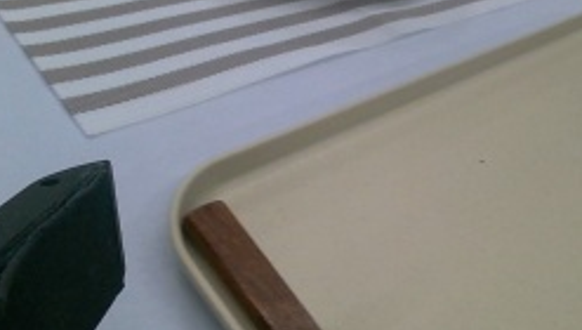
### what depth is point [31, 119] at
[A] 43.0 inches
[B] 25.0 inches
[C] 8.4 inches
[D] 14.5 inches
C

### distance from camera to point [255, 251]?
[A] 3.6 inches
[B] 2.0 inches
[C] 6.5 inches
C

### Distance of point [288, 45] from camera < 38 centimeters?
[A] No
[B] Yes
B

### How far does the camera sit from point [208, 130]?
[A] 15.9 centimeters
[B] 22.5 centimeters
B

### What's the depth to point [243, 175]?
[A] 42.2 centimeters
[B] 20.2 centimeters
B

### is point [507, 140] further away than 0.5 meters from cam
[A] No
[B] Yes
A

